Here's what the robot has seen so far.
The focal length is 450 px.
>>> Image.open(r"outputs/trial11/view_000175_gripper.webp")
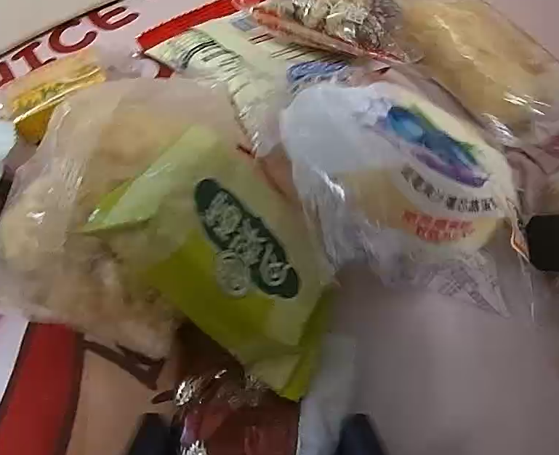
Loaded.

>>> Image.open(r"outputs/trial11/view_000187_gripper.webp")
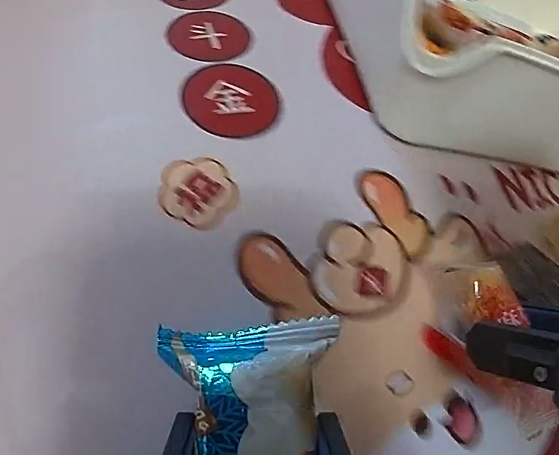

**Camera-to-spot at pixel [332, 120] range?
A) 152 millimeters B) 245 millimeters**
B

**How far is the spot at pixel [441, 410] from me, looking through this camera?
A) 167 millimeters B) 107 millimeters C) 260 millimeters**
A

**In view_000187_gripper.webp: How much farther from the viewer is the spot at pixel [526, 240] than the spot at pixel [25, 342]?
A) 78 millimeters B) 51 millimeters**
A

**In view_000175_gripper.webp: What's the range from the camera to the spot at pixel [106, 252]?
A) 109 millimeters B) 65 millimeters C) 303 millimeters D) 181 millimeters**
A

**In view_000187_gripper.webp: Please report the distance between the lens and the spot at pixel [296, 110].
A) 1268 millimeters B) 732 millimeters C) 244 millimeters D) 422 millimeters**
C

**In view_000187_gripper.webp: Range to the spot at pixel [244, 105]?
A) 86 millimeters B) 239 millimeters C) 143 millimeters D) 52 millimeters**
B

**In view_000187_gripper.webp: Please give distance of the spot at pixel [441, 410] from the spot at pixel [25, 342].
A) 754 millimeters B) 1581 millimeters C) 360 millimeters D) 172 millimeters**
D

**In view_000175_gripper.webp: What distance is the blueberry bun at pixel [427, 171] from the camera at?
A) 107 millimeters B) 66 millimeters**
A

